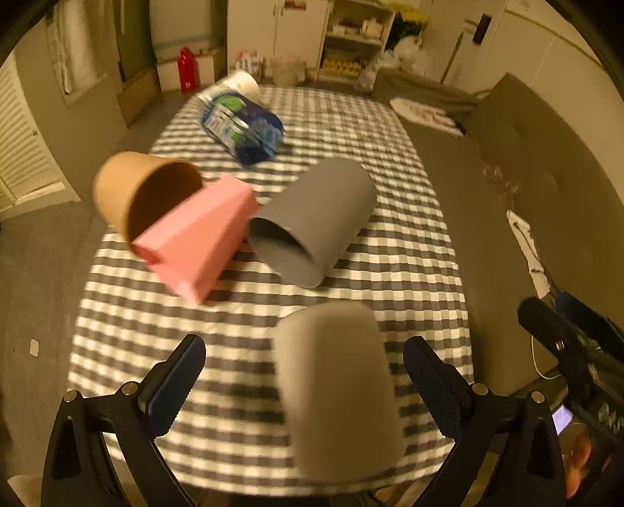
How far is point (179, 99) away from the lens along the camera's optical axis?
4.240ft

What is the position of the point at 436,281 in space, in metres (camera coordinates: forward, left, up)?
(0.225, -0.128, -0.027)

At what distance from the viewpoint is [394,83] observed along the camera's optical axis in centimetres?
86.7

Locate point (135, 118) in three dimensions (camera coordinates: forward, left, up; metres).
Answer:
(1.153, 1.202, 0.968)

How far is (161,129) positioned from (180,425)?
59.21 inches

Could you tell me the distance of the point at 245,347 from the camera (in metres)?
0.172

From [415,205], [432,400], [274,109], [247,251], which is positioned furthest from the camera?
[274,109]

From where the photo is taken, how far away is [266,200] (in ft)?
0.806

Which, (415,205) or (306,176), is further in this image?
(415,205)

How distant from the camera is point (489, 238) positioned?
0.583 m

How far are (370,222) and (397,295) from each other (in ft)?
0.271

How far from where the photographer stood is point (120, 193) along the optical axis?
5.39 inches

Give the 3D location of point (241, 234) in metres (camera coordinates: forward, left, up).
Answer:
(0.191, 0.057, 0.016)

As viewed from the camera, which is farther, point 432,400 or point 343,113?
point 343,113

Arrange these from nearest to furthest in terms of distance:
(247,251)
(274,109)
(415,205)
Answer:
(247,251), (415,205), (274,109)

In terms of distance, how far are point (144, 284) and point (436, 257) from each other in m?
0.293

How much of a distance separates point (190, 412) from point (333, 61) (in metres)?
2.174

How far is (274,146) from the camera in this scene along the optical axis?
27.1 cm

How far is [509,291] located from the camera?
0.505m

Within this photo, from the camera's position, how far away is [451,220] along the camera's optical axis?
1.934 ft

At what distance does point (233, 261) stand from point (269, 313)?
0.185 ft

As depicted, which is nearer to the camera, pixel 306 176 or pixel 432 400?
pixel 432 400

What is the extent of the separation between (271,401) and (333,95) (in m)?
0.501
